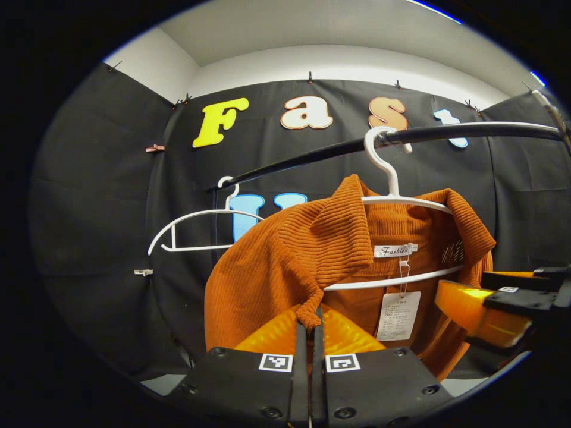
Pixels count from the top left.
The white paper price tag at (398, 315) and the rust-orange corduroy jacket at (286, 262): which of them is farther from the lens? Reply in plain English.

In terms of distance to the camera, between the white paper price tag at (398, 315) and the rust-orange corduroy jacket at (286, 262) the larger belongs to the white paper price tag.

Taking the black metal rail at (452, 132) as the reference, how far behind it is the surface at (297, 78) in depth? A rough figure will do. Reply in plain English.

The front-to-back separation from the black metal rail at (452, 132) back to the surface at (297, 78) is 71 cm.

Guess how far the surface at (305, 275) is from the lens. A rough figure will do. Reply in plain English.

From where the picture was taken, the surface at (305, 275) is about 13 cm away.

